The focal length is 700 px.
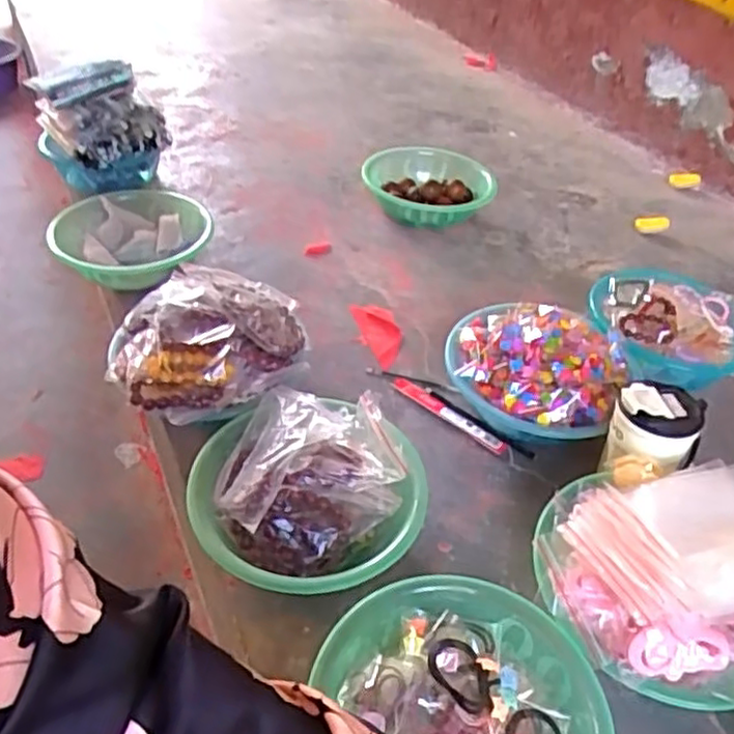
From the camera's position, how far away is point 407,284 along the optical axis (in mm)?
1156

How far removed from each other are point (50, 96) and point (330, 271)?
0.596m

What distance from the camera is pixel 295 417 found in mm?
763

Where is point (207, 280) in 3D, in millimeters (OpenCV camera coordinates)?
(-201, -109, 883)

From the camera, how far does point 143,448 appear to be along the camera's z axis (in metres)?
1.087

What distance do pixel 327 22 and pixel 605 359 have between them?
1872mm

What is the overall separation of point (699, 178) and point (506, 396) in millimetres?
917

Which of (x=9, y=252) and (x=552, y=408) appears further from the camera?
(x=9, y=252)

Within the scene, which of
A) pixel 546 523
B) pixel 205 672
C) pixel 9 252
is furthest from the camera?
pixel 9 252

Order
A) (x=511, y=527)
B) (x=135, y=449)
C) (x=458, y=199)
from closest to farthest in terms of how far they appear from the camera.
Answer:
(x=511, y=527) → (x=135, y=449) → (x=458, y=199)

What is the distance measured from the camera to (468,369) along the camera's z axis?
2.790 ft

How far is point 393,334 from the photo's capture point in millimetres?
1037

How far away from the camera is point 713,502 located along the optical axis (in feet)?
2.150

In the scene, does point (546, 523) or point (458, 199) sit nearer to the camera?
point (546, 523)

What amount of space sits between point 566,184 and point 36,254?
3.817 feet

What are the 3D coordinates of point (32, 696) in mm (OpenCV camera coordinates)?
(-122, 120, 256)

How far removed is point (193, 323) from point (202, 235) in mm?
356

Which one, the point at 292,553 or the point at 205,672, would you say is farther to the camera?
the point at 292,553

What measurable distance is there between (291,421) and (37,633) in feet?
1.646

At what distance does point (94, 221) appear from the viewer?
1.173 m

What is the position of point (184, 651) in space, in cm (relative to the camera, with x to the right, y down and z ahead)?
(-8.1, 12.6, 30.9)

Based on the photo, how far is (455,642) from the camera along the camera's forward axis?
1.993 feet

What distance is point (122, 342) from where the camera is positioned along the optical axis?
87.6 centimetres
